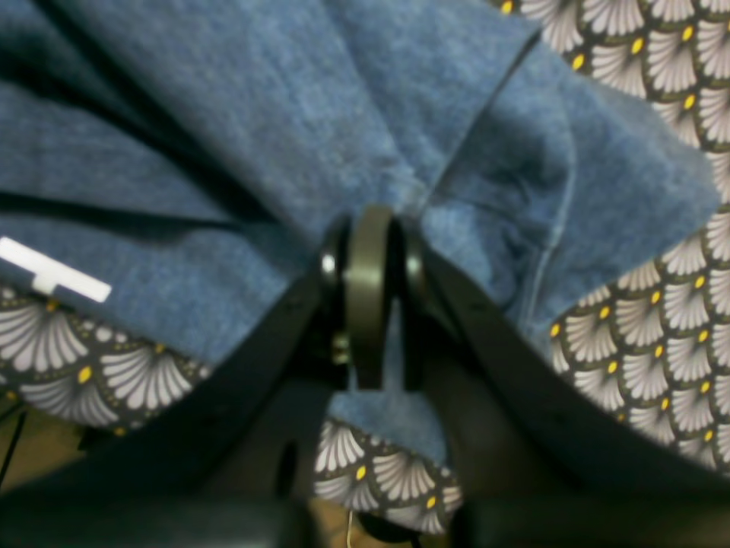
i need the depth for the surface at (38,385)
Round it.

Looks like 16 centimetres.

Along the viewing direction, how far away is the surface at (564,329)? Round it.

Close to 19 centimetres.

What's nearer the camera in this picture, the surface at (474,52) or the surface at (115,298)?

The closer one is the surface at (474,52).

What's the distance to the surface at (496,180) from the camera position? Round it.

14 centimetres or so.

